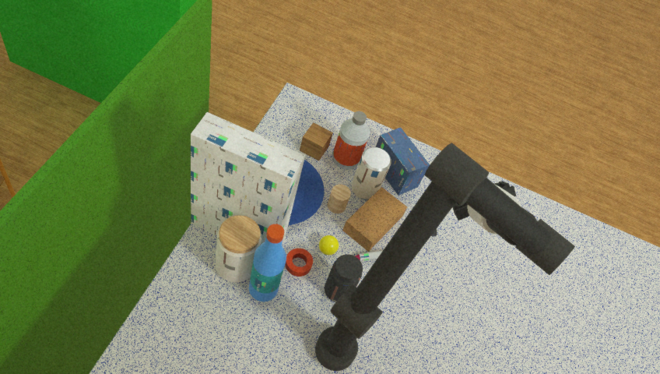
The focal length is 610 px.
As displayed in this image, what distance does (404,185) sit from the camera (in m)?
1.413

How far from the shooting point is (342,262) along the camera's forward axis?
1.193 meters

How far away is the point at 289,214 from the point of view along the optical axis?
1215 millimetres

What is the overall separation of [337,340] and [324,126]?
23.60 inches

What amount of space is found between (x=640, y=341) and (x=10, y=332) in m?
1.335

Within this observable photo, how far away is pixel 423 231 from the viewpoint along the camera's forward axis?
35.51 inches

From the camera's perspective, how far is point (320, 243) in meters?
1.302

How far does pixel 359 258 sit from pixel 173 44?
641mm

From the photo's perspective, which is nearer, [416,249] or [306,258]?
[416,249]

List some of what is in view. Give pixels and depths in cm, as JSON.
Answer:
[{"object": "jar", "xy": [343, 276], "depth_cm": 117.7}, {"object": "bottle", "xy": [351, 142], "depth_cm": 137.9}, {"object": "ball", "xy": [328, 245], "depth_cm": 129.1}]

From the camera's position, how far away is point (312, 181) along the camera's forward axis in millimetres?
1407

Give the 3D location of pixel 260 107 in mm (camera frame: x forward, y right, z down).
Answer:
(2769, -315, -360)

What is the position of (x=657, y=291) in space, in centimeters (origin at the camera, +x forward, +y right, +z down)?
(142.8, 76.2, 24.2)

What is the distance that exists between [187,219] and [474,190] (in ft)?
4.677

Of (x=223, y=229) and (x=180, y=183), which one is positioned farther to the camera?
(x=180, y=183)

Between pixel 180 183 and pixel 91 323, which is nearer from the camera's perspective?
pixel 91 323

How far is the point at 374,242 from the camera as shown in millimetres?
1332

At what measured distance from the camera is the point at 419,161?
139.6 cm
